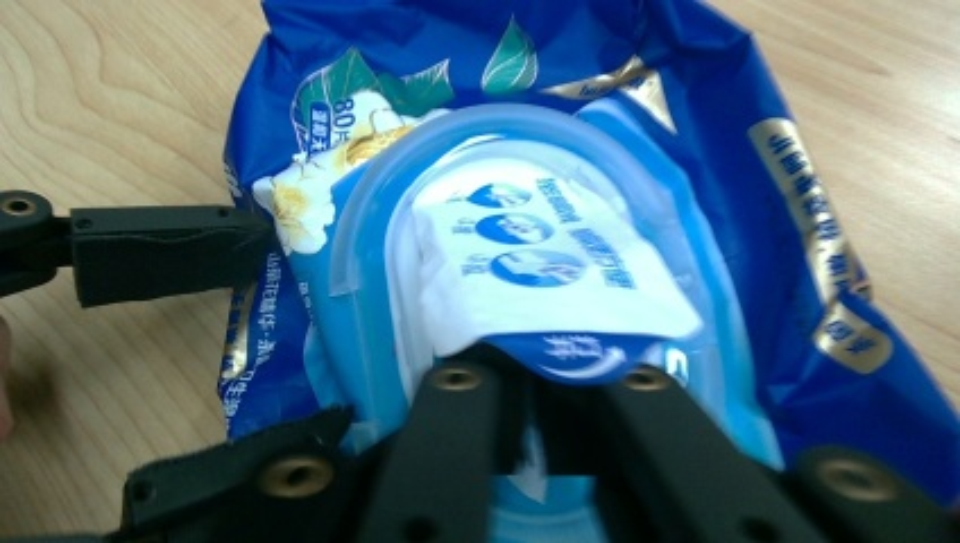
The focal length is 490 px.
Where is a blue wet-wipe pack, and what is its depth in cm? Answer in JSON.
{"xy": [535, 154], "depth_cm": 9.7}
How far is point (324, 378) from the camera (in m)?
0.097
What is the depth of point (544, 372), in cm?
7.2
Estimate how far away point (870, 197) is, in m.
0.135
